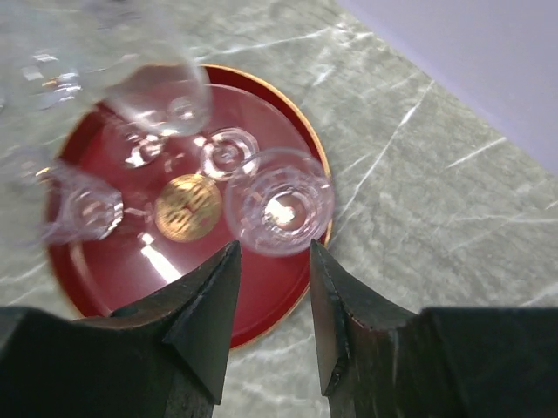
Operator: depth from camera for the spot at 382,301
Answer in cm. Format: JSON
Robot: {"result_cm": 8.3}
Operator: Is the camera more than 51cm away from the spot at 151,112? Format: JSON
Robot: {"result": false}
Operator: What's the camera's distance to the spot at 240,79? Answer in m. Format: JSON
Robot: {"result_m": 0.362}
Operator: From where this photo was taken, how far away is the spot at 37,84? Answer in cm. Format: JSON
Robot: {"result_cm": 40.9}
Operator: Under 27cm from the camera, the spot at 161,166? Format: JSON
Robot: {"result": false}
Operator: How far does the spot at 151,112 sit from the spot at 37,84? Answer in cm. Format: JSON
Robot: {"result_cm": 30.6}
